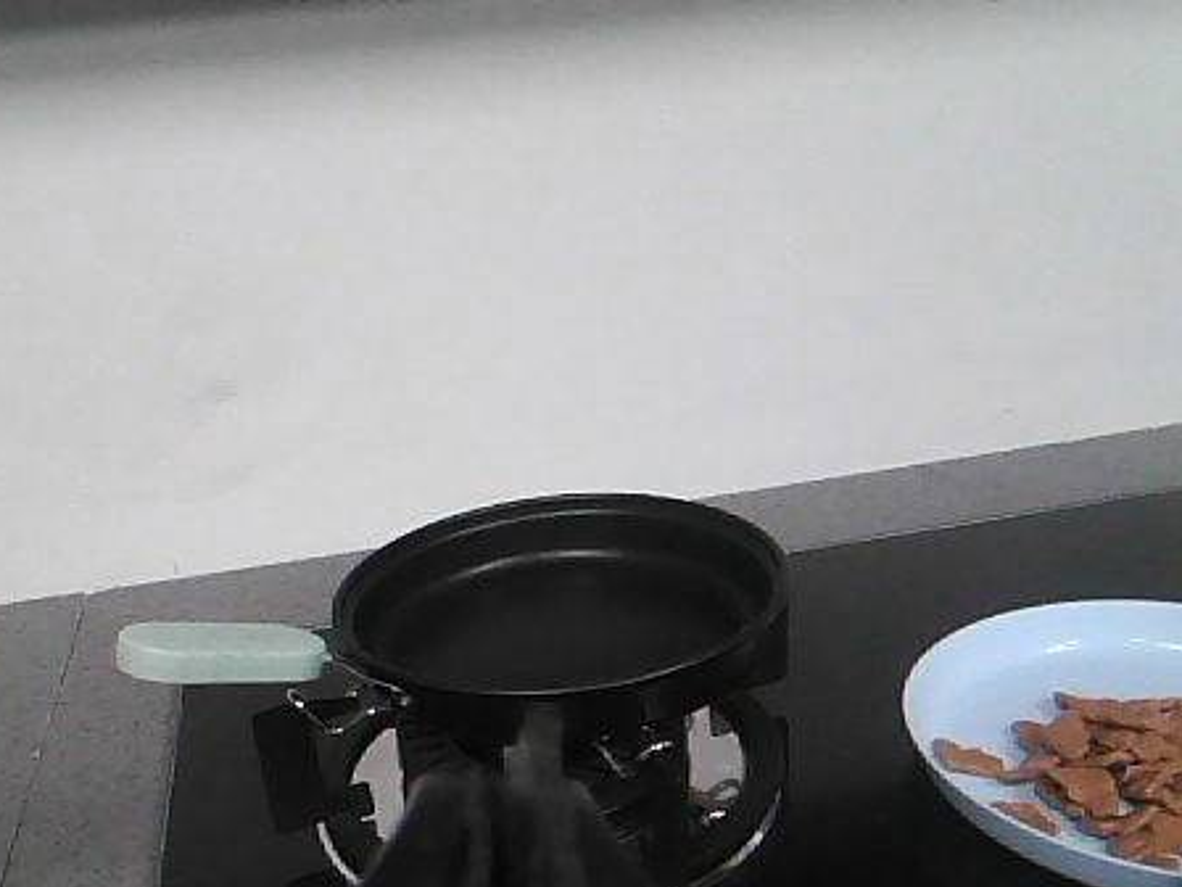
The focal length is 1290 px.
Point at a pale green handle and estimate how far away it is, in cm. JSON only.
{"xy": [191, 653], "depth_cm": 38.5}
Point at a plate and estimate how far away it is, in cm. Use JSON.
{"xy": [990, 674], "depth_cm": 52.7}
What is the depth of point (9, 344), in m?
0.660
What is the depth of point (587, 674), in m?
0.475
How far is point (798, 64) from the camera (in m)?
0.669
